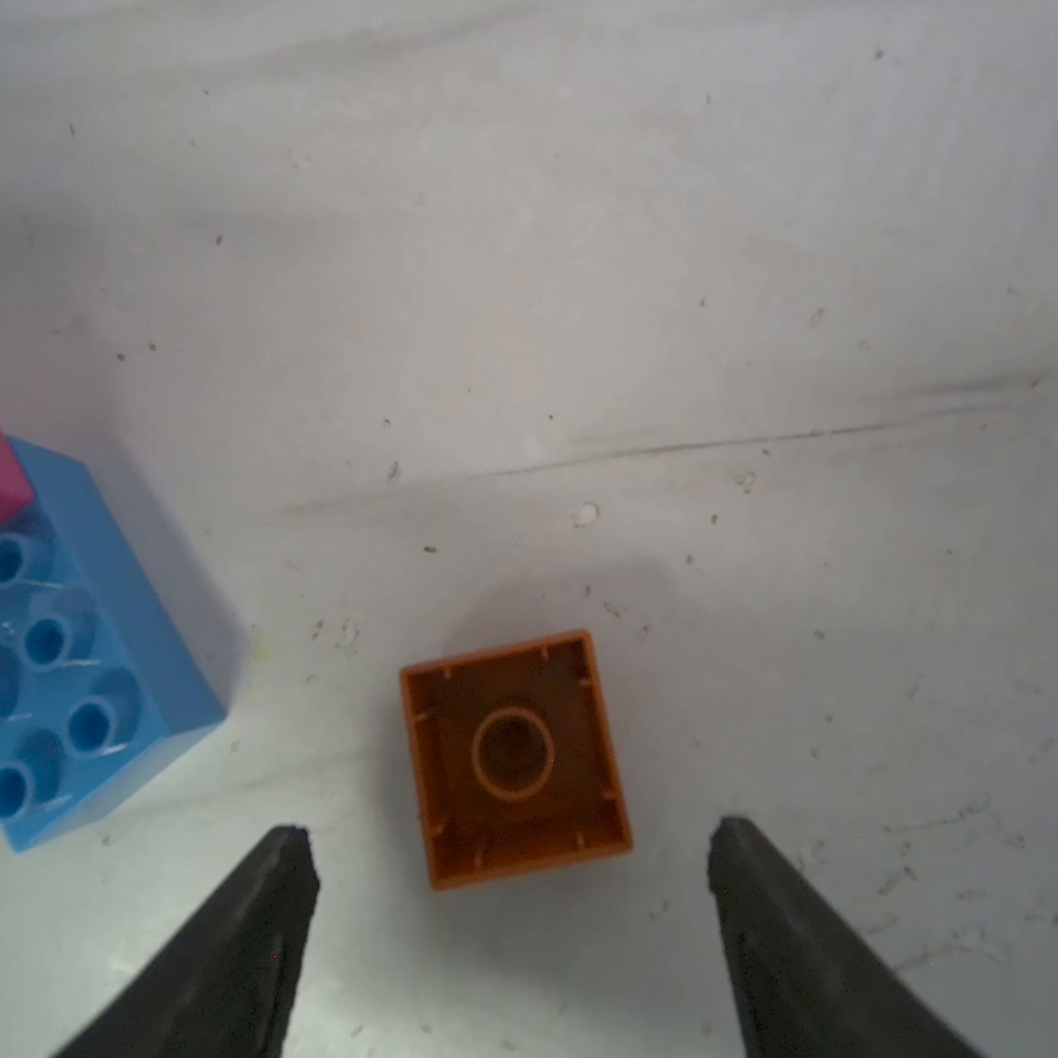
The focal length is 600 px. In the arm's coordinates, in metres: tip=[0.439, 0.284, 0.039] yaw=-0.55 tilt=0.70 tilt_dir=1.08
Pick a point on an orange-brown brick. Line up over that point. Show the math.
Orange-brown brick: pixel (514, 724)
Spot straight below the gripper: (505, 856)
Error right in the picture ≈ 0.002 m
Error up in the picture ≈ 0.019 m
Picture right, in the arm's axes = (cos(yaw), sin(yaw)) = (cos(-0.55), sin(-0.55)) = (0.853, -0.523)
Picture up, in the arm's axes = (-sin(yaw), cos(yaw)) = (0.523, 0.853)
Move = error right * picture right + error up * picture up = 0.002 * (0.853, -0.523) + 0.019 * (0.523, 0.853) = (0.012, 0.015) m
New position = tip + move = (0.439, 0.284) + (0.012, 0.015) = (0.451, 0.299) m
Length of the move = sqrt(0.012^2 + 0.015^2) = 0.019 m
Lined up before the move (within 0.02 m)? 0.019 < 0.02, so yes
